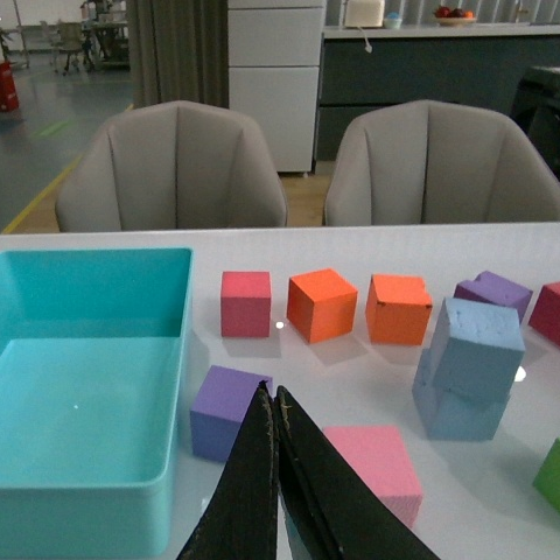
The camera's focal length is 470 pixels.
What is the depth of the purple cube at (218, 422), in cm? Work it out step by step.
Real size ≈ 8.6 cm
Endpoints: (201, 457), (244, 371)
Apparent size = √((244 − 201)² + (457 − 371)²) = 96 px
Distance = focal length × real size / apparent size = 470 × 8.6 / 96 = 42.1 cm
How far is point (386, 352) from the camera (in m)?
0.541
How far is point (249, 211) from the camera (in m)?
0.946
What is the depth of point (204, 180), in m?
0.996
